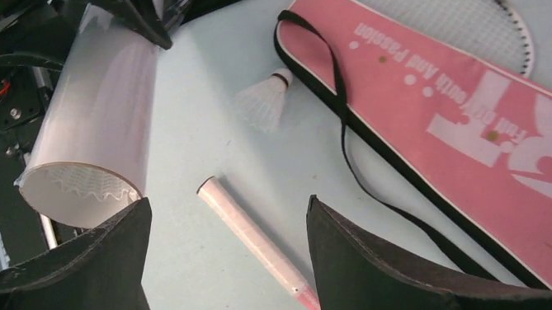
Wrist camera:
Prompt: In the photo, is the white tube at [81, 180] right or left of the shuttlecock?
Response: Left.

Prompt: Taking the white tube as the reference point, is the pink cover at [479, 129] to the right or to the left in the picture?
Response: Right.

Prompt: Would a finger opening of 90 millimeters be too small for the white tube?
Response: No.

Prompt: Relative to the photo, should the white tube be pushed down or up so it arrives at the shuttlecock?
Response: Up.

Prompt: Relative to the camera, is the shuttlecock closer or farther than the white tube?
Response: Farther.

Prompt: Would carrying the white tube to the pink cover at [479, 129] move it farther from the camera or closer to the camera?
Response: Farther.

